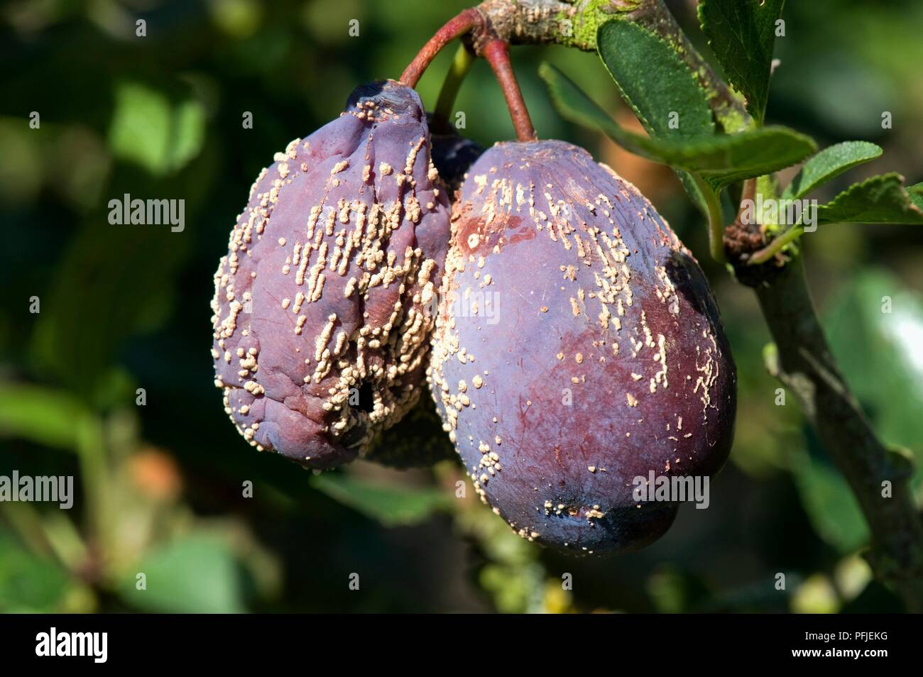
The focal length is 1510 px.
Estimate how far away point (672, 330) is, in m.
0.182
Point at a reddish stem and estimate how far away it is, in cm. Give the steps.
Pixel: (510, 88)
Edges: (492, 40), (529, 140)
Size in the image = √((529 - 492)² + (140 - 40)²) = 107 px
Actual size ≈ 1.3 cm
Depth = focal length · actual size / size in the image = 1510 · 1.3 / 107 = 18.3 cm
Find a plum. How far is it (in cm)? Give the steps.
Pixel: (574, 348)
Edges: (530, 144), (621, 548)
Size in the image = √((621 - 530)² + (548 - 144)²) = 414 px
Actual size ≈ 5.0 cm
Depth = focal length · actual size / size in the image = 1510 · 5.0 / 414 = 18.2 cm
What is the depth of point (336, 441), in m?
0.190
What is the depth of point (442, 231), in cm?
18.9
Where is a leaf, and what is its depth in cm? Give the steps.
Pixel: (686, 150)
Edges: (556, 105), (799, 160)
Size in the image = √((799 - 556)² + (160 - 105)²) = 249 px
Actual size ≈ 2.6 cm
Depth = focal length · actual size / size in the image = 1510 · 2.6 / 249 = 15.8 cm
